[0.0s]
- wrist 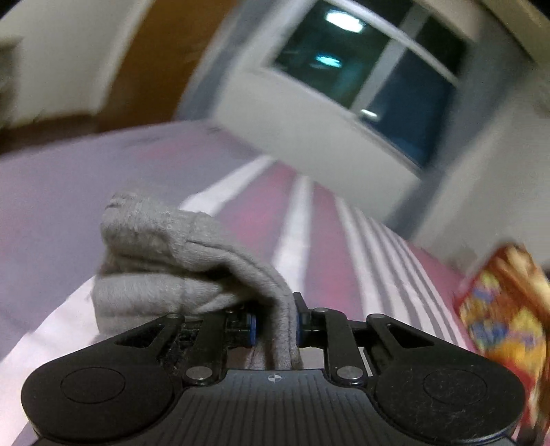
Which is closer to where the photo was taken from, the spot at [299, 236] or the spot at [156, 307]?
the spot at [156, 307]
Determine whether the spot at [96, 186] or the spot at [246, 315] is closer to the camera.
the spot at [246, 315]
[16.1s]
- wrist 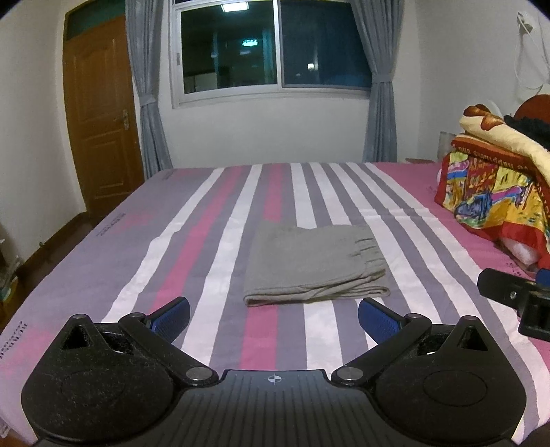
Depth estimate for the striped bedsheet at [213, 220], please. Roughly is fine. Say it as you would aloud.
eighty centimetres
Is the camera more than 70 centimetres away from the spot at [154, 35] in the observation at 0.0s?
yes
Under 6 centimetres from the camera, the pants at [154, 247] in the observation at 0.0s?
no
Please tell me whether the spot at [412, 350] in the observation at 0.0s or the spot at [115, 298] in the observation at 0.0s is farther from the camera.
the spot at [115, 298] in the observation at 0.0s
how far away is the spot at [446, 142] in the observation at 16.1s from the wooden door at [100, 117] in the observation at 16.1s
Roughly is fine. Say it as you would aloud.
two hundred eighty-eight centimetres
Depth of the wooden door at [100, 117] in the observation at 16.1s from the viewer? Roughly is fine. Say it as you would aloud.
one hundred seventy-three centimetres
